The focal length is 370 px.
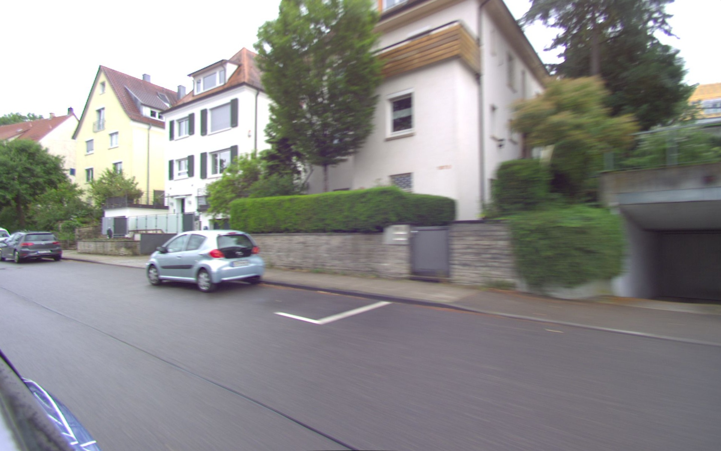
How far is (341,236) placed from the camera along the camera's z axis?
10948mm

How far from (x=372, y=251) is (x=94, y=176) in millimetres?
37673

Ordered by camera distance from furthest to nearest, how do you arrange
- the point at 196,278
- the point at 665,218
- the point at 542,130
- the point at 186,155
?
1. the point at 186,155
2. the point at 665,218
3. the point at 196,278
4. the point at 542,130

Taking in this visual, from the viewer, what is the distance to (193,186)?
2599 centimetres

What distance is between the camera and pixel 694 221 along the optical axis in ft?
34.6

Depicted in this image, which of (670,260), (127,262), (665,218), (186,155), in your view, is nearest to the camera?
(665,218)

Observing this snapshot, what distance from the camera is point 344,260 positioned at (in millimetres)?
10769

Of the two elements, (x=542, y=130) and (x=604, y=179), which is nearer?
(x=542, y=130)

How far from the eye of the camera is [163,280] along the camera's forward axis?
383 inches

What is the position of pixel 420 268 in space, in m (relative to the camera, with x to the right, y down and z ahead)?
(1.63, 1.08, 9.33)

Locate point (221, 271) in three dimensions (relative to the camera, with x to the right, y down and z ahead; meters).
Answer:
(-3.13, 1.07, 8.80)

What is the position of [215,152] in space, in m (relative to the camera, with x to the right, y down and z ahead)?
(-9.18, -4.59, 24.71)

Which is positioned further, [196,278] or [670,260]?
[670,260]

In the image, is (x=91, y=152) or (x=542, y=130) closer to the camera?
(x=542, y=130)

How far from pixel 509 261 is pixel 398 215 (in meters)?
3.10

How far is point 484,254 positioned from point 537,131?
2.87m

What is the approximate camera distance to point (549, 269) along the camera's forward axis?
7251 millimetres

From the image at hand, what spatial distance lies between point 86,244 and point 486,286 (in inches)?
934

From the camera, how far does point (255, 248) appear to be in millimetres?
9783

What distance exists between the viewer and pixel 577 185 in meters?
9.20

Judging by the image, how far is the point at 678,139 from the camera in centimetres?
888

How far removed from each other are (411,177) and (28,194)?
33230mm

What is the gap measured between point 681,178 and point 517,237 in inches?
176
